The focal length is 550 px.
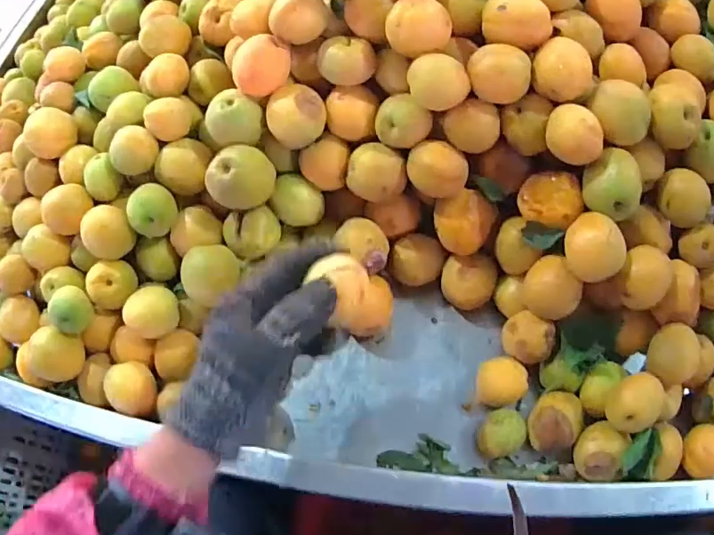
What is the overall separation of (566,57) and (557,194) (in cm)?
10.5

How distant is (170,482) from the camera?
285 millimetres

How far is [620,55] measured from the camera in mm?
397

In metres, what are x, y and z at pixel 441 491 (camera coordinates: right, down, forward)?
(0.064, 0.163, 0.373)

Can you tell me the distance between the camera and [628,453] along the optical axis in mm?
366

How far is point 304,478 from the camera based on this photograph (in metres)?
0.385

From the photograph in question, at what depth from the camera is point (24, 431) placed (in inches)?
26.44

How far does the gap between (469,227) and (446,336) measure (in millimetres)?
105

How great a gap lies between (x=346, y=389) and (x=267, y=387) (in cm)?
17.4

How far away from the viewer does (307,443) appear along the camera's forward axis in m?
0.446

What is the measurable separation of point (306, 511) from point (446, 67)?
1.638ft

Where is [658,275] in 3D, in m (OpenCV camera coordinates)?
(0.233, 0.011, 0.376)

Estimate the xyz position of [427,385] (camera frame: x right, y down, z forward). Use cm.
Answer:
(6.1, 10.1, 46.1)

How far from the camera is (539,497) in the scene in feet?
1.124

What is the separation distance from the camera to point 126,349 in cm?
44.9

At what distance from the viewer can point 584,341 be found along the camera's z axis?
450 mm
